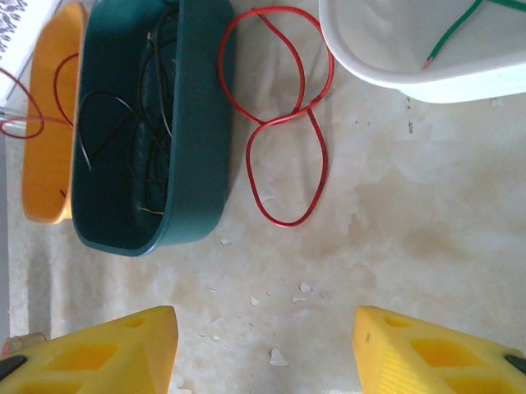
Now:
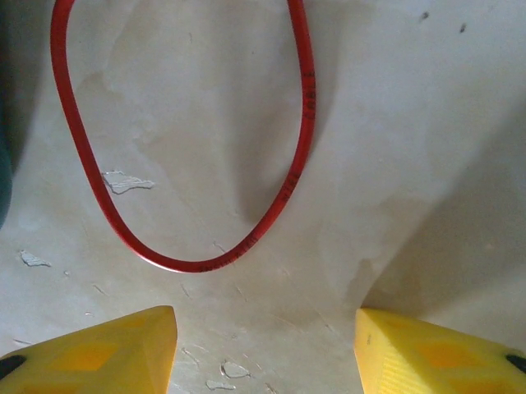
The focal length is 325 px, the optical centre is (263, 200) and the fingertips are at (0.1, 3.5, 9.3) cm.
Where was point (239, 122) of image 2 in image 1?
[303, 168]
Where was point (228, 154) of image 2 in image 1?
[300, 180]
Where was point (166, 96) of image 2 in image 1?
[279, 163]
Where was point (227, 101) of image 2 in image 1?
[299, 161]
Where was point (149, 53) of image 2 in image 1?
[275, 150]
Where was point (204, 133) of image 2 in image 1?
[291, 174]
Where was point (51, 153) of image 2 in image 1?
[239, 192]
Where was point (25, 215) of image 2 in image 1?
[226, 220]
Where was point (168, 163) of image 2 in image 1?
[279, 188]
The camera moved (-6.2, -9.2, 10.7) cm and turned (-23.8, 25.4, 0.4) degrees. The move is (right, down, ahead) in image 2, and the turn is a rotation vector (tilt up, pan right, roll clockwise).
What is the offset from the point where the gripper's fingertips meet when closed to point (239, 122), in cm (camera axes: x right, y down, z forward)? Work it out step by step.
Match in image 1: (303, 168)
Lens distortion: small
Without the rotation = (303, 168) rotated by (23.8, -25.4, -0.4) degrees = (147, 9)
Shift in y = 9 - 122 = -113 px
Pixels from centre = 9 - 200 = -191 px
Depth = (focal length × move down - pixels from centre × move ahead) / shift = (325 × (-9.2) - (-191) × 10.7) / (-113) = (-2990 - (-2043.7)) / (-113) = -946.3 / (-113) = 8.4 cm
Right of the camera = (x - centre x) × depth / focal length = (239 - 263) × 8.4 / 325 = -0.6 cm
Down from the camera = (y - centre y) × depth / focal length = (122 - 200) × 8.4 / 325 = -2.0 cm
Offset = (right, down, depth) - fingertips = (-0.6, -2.0, 8.4) - (0.1, 3.5, 9.3) = (-0.7, -5.5, -0.9) cm
Would closing now pinch that exact spot? no
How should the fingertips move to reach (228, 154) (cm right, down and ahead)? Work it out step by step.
Match in image 1: (300, 180)
Lens distortion: small
Without the rotation = (300, 180) rotated by (23.8, -25.4, -0.4) degrees = (144, 24)
Shift in y = 24 - 154 = -130 px
Pixels from centre = 24 - 200 = -176 px
Depth = (focal length × move down - pixels from centre × move ahead) / shift = (325 × (-9.2) - (-176) × 10.7) / (-130) = (-2990 - (-1883.2)) / (-130) = -1106.8 / (-130) = 8.5 cm
Right of the camera = (x - centre x) × depth / focal length = (228 - 263) × 8.5 / 325 = -0.9 cm
Down from the camera = (y - centre y) × depth / focal length = (154 - 200) × 8.5 / 325 = -1.2 cm
Offset = (right, down, depth) - fingertips = (-0.9, -1.2, 8.5) - (0.1, 3.5, 9.3) = (-1.0, -4.7, -0.8) cm
Would closing now pinch that exact spot? no
